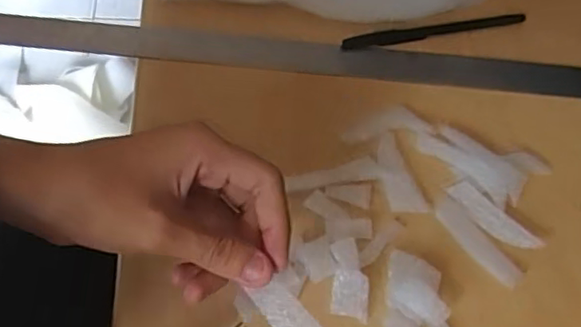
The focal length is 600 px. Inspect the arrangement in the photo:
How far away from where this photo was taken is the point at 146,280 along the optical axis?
33.9 centimetres

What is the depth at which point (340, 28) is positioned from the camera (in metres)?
0.453

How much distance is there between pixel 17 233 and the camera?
513mm

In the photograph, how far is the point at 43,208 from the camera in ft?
0.848

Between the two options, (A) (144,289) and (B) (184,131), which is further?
(A) (144,289)

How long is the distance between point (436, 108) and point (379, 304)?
148 millimetres

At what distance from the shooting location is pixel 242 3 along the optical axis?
448 millimetres

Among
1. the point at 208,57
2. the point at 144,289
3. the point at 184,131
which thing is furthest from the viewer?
the point at 208,57

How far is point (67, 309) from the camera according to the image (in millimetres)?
485

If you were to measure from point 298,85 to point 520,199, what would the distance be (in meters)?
0.157

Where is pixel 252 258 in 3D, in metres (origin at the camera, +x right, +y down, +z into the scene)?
(-0.019, 0.043, 0.281)

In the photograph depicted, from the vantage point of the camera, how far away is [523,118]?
1.438ft

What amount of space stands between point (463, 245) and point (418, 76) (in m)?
0.129

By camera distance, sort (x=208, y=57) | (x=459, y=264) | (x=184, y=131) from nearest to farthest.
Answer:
(x=184, y=131) < (x=459, y=264) < (x=208, y=57)

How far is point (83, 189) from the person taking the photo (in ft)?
0.856

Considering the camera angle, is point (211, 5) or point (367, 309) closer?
point (367, 309)

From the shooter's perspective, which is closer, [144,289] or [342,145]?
[144,289]

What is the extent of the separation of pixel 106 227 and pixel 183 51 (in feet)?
0.660

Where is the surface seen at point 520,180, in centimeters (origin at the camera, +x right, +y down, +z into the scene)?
(14.0, 0.9, 40.3)

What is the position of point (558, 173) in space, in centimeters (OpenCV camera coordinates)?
(16.8, 0.4, 41.8)

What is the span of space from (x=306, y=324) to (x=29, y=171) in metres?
0.142

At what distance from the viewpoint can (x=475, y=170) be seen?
40.4 centimetres

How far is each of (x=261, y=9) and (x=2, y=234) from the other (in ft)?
0.984
